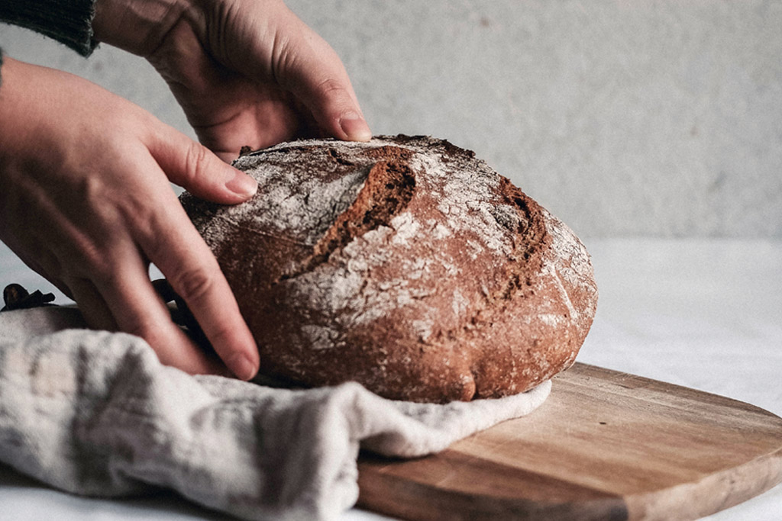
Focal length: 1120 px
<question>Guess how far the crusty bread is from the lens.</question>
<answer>About 20in</answer>
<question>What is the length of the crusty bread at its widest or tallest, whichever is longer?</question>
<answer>About 8in</answer>
